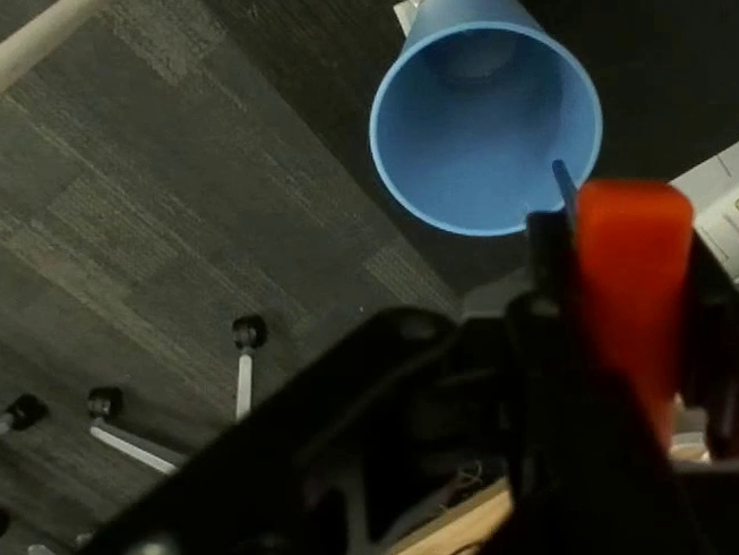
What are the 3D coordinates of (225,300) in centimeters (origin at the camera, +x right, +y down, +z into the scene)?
(-24.2, 3.9, 147.3)

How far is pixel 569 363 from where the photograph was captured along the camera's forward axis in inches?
4.08

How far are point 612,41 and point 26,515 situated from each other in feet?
5.68

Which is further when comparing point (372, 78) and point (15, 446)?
point (15, 446)

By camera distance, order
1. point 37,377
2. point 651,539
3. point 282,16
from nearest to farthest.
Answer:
point 651,539
point 282,16
point 37,377

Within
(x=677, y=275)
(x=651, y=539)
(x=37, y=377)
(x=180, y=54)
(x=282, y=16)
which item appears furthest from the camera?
(x=37, y=377)

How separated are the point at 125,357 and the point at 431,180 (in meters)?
1.31

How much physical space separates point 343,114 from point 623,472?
0.37 metres

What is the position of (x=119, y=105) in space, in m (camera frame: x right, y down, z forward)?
(-0.372, -0.260, 1.302)

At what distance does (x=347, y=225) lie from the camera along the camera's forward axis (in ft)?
4.49

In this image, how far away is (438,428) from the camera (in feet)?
0.39

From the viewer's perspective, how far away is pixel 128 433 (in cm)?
159.4

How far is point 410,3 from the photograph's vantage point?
0.40 m

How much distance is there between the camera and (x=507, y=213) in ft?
1.11

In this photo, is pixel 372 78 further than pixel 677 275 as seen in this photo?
Yes

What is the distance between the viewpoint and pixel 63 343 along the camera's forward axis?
5.101ft

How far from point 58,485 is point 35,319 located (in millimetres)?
406

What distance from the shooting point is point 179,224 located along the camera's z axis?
1.40m

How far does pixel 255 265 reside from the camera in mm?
1427

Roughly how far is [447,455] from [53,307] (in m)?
1.50

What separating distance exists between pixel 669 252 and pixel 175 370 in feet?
4.92

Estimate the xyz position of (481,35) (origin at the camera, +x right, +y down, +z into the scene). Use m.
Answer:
(0.055, -0.119, 0.400)

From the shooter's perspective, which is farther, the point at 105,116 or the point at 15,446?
the point at 15,446
